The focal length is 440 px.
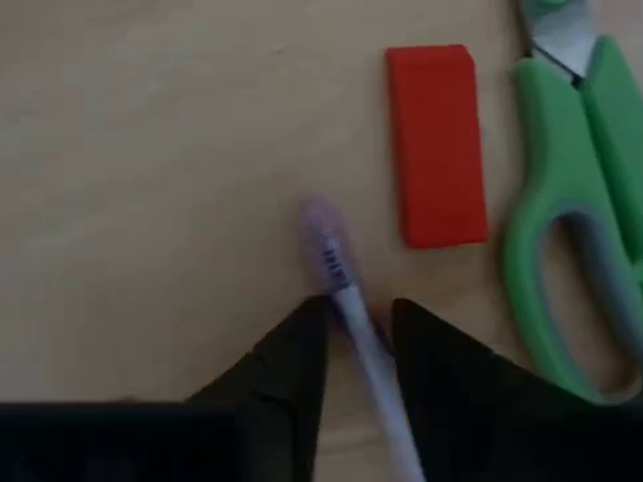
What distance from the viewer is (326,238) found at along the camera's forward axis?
0.102m

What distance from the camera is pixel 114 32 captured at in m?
0.093

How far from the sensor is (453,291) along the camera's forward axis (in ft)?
0.361

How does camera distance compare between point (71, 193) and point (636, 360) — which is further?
point (636, 360)

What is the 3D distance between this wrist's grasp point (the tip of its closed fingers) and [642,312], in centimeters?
7.2

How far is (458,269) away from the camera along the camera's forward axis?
110 millimetres

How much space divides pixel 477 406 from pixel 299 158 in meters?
0.065

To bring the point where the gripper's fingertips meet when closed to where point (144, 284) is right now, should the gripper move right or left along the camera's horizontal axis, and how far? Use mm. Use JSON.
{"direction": "left", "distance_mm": 51}

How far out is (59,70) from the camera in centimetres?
9.2

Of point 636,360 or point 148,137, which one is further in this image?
point 636,360

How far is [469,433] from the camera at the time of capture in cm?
6.4

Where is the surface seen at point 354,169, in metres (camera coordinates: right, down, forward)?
(0.008, -0.017, 0.103)

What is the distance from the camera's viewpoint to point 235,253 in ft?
0.332

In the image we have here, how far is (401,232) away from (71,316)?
0.260 feet

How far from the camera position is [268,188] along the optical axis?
0.331ft

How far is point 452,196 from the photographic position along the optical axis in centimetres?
10.3

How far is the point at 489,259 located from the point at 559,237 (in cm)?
2.0

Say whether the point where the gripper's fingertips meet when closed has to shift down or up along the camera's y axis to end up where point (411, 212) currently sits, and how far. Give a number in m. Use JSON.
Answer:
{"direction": "up", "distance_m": 0.027}

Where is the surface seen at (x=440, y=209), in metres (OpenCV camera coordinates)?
(0.028, -0.007, 0.103)

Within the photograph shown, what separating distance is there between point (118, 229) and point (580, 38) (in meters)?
0.117

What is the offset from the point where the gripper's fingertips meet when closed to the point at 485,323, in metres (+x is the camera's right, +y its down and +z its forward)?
(0.032, 0.001, 0.003)

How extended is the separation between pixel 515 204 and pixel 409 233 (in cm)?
3.1

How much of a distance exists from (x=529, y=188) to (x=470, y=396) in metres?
0.065

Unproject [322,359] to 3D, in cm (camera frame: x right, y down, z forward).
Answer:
(0.0, 2.5, 9.2)
